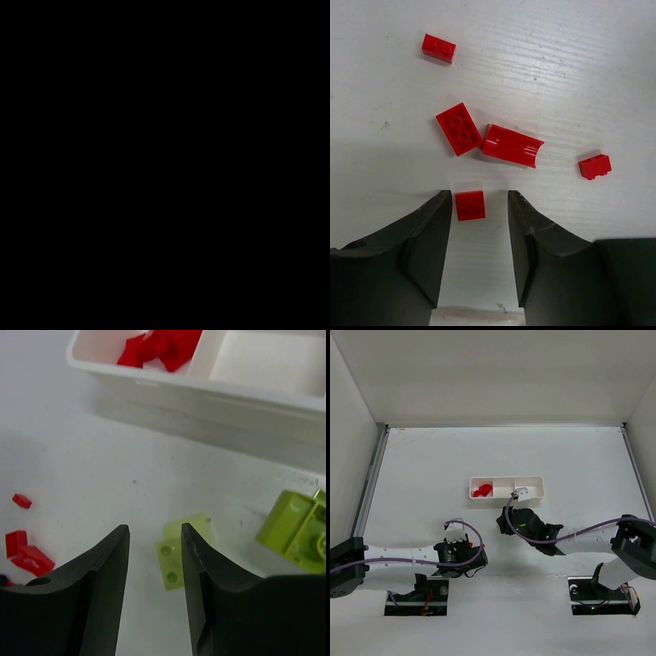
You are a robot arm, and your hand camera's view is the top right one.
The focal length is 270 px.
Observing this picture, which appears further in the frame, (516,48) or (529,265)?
(516,48)

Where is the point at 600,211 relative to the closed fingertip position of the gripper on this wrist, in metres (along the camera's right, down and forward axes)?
(0.073, 0.012, 0.017)

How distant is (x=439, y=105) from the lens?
14.4cm

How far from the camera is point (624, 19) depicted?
149 mm

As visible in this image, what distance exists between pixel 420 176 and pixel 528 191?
6.3 centimetres

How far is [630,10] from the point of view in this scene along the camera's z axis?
148mm

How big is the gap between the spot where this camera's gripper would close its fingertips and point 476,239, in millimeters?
29

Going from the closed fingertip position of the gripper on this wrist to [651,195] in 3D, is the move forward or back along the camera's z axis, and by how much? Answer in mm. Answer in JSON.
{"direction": "forward", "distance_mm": 19}

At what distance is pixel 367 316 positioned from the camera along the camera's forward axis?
54 millimetres

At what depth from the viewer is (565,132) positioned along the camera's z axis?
15.5cm

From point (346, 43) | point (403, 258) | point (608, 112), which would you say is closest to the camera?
point (403, 258)

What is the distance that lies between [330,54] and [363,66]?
0.054 feet

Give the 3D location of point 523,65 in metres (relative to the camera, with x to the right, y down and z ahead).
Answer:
(0.017, -0.053, 0.146)

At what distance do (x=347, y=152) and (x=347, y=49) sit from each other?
2.08 inches

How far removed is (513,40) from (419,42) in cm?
5.0

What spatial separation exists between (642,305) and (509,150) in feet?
0.379

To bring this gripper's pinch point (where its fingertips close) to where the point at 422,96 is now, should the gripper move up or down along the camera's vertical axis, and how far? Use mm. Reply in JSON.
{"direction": "up", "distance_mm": 54}

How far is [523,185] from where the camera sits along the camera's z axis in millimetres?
157

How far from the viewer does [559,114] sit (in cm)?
15.3

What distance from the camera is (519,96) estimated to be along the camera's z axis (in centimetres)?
14.9

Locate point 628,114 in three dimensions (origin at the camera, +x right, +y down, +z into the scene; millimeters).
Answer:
(81, -29, 158)

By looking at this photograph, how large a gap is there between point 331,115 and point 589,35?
0.147 m

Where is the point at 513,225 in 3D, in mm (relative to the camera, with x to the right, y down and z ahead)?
(9, 27, 112)

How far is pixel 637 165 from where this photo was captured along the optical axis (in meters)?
0.164

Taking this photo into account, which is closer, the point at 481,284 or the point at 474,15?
the point at 474,15

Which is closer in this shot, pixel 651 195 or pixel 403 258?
pixel 403 258

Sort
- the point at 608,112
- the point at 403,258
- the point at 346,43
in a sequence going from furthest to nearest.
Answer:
1. the point at 608,112
2. the point at 346,43
3. the point at 403,258
